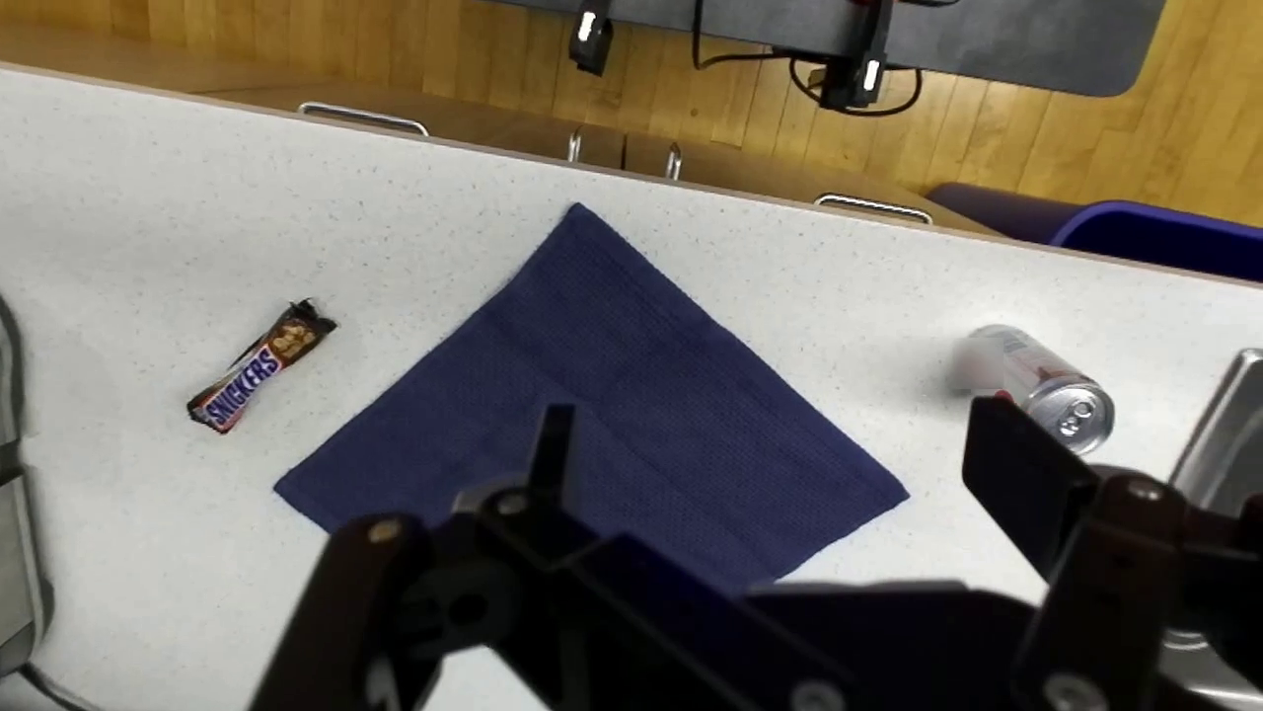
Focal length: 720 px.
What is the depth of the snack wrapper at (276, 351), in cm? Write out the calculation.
True size ≈ 11.5 cm
Endpoints: (201, 423), (318, 311)
Size in pixels = √((318 - 201)² + (423 - 311)²) = 162 px
Depth = focal length · true size / size in pixels = 720 · 11.5 / 162 = 51.1 cm
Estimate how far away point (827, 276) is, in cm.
49.9
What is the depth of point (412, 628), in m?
0.11
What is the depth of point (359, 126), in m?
0.47
